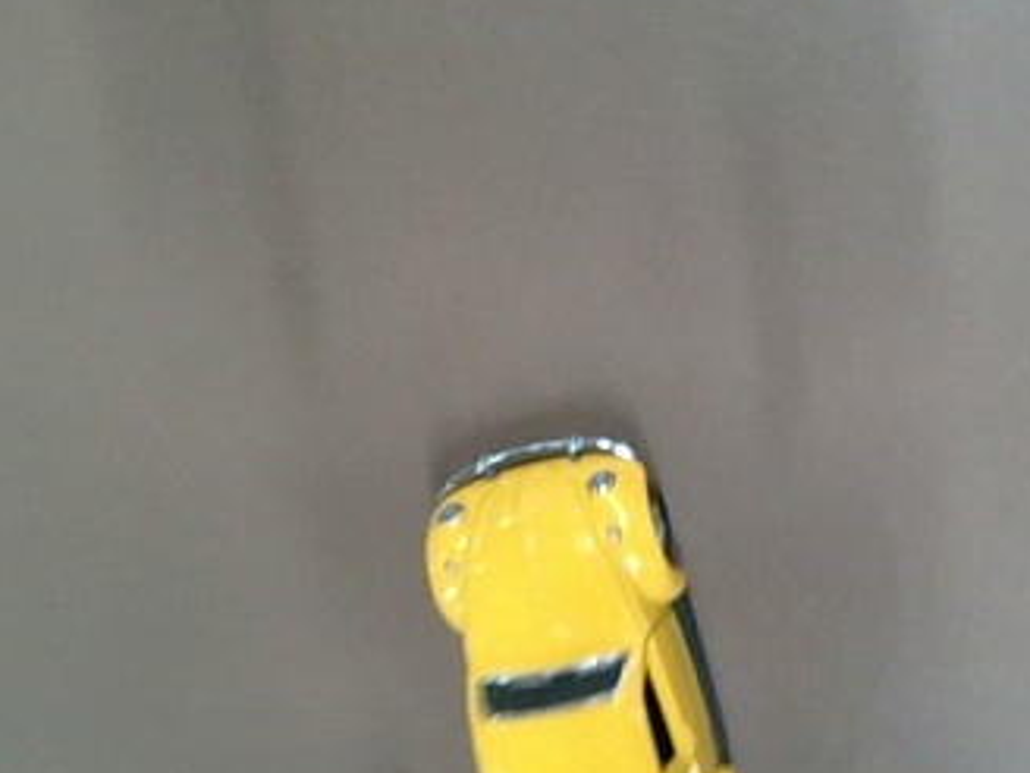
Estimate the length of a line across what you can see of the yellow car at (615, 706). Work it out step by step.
Actual size ≈ 4.7 cm
Endpoints: (476, 743), (710, 682)
Size in the image = √((710 − 476)² + (743 − 682)²) = 242 px
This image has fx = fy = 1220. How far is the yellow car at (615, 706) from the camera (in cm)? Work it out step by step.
Depth = focal length × actual size / size in the image = 1220 × 4.7 / 242 = 23.7 cm
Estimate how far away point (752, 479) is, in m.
0.242
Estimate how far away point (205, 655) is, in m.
0.268
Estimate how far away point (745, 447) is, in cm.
24.1
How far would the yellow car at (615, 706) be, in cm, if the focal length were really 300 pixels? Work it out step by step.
Depth = focal length × actual size / size in the image = 300 × 4.7 / 242 = 5.8 cm
